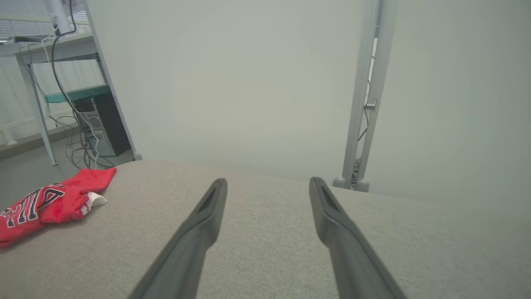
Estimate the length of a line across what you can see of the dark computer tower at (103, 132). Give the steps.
Actual size ≈ 44.9 cm
Edge pixels: (91, 96), (112, 156)
Apparent size = sqrt((112 - 91)^2 + (156 - 96)^2) = 64 px
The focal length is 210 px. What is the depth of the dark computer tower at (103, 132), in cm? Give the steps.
Depth = focal length * actual size / apparent size = 210 * 44.9 / 64 = 147.3 cm
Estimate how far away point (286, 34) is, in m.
0.570
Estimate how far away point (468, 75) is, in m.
0.463
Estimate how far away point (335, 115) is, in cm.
62.1
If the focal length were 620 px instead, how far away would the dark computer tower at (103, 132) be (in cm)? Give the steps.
Depth = focal length * actual size / apparent size = 620 * 44.9 / 64 = 435.0 cm
